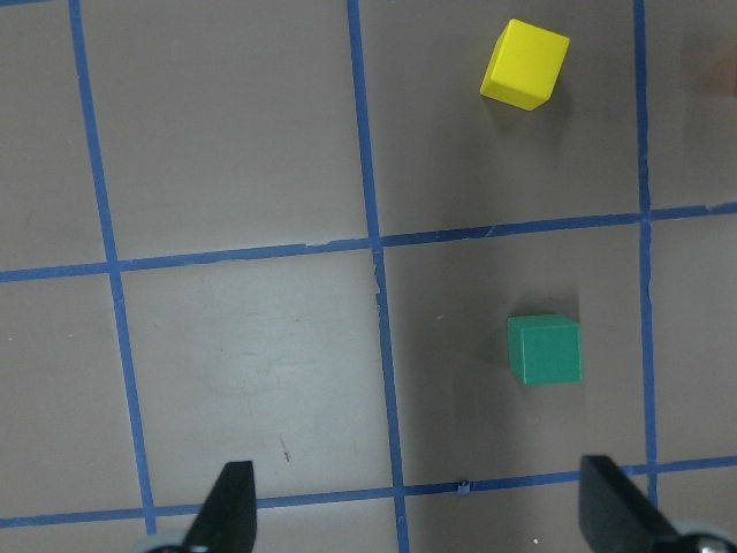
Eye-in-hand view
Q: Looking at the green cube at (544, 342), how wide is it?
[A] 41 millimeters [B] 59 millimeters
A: B
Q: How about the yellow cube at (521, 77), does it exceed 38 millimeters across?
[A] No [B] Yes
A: B
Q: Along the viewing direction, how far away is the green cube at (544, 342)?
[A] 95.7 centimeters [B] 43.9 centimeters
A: B
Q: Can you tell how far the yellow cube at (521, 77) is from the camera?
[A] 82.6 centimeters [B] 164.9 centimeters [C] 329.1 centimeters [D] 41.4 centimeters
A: D
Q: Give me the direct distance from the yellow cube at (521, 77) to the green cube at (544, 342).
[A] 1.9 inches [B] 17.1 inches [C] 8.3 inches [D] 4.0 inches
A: C
